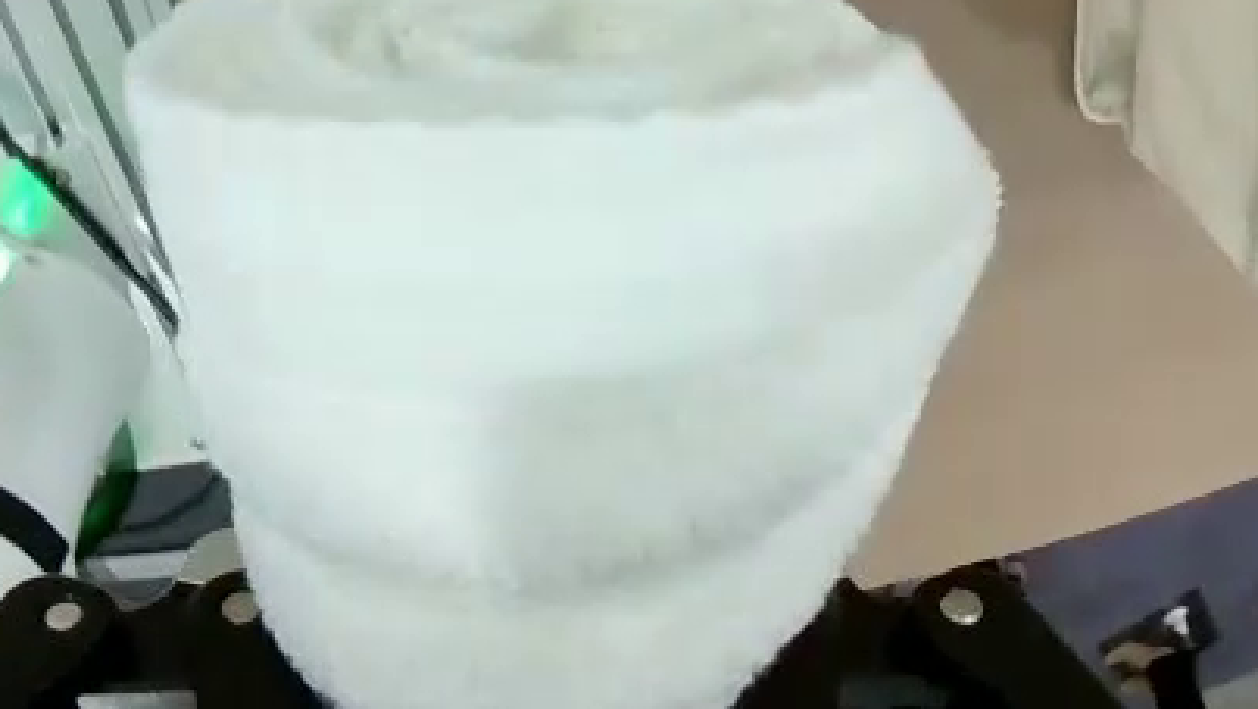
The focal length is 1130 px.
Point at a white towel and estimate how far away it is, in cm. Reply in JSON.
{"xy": [579, 242], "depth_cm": 6.8}
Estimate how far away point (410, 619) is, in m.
0.083
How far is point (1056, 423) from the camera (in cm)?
51.2
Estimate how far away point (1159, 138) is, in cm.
35.1
